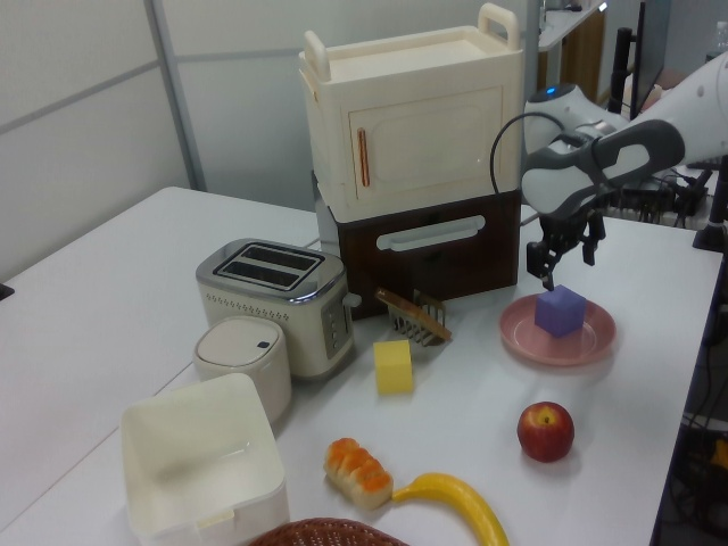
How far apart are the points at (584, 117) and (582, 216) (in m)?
0.193
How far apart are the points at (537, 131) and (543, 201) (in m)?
0.133
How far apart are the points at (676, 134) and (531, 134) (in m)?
0.282
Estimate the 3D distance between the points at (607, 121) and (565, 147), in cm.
8.4
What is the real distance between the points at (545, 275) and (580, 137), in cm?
29.5
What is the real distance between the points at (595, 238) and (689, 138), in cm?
43.8
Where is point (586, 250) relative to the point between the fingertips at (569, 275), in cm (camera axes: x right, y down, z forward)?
2.9, -4.4, -0.3
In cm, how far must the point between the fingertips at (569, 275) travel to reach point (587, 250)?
5.3
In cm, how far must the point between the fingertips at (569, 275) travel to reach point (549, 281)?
5.5
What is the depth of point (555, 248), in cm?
114.6
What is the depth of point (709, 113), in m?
0.739
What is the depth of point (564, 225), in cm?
110.4
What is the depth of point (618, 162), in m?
0.826
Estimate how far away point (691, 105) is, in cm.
75.3
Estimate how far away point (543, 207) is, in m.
0.950
